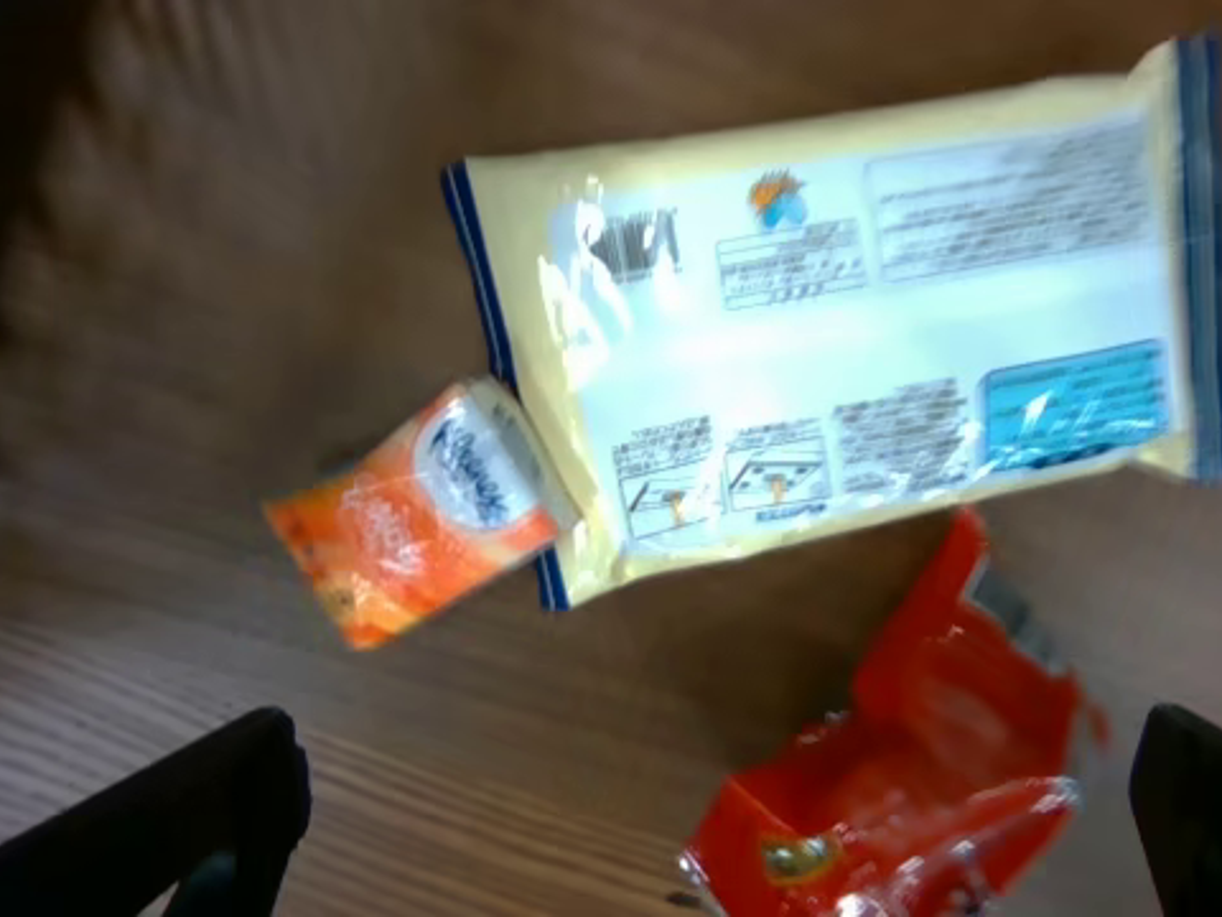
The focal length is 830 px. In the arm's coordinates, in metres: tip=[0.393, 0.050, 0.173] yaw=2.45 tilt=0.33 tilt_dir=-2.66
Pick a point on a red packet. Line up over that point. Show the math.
Red packet: at (905, 811)
Spot straight below the gripper: (650, 489)
Offset right in the picture: about 0.073 m
Offset up in the picture: about -0.091 m
Picture right, in the arm's axes = (cos(yaw), sin(yaw)) = (cos(2.45), sin(2.45)) = (-0.770, 0.638)
Picture up, in the arm's axes = (-sin(yaw), cos(yaw)) = (-0.638, -0.770)
Move = offset right * picture right + offset up * picture up = 0.073 * (-0.770, 0.638) + (-0.091) * (-0.638, -0.770) = (0.002, 0.117) m
Goal = tip + move = (0.393, 0.050) + (0.002, 0.117) = (0.395, 0.167) m
Distance to move = sqrt(0.002^2 + 0.117^2) = 0.117 m
Lined up to begin with (within 0.02 m)? 0.117 >= 0.02, so no
